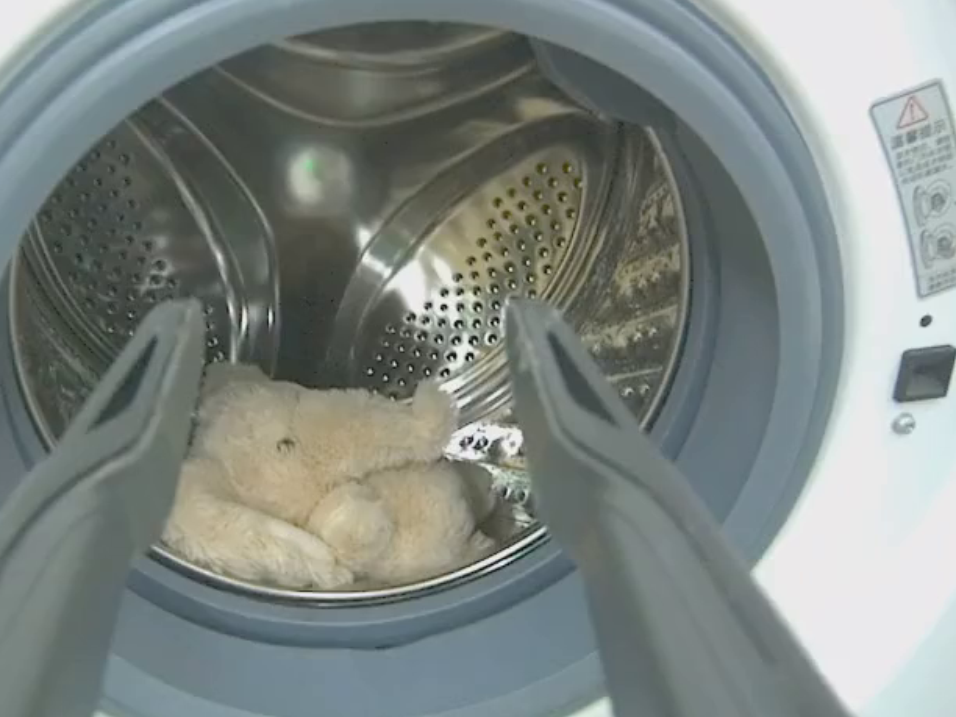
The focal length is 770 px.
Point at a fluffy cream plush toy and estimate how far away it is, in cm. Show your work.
Position in the image: (322, 505)
Endpoints: (321, 590), (341, 391)
Span in pixels = sqrt((341 - 321)^2 + (590 - 391)^2) = 200 px
Real span: about 11.4 cm
Distance from the camera = focal length * real span / span in pixels = 770 * 11.4 / 200 = 43.9 cm
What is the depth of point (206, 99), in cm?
61.9
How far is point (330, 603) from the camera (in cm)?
41.4
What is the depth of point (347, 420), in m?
0.469
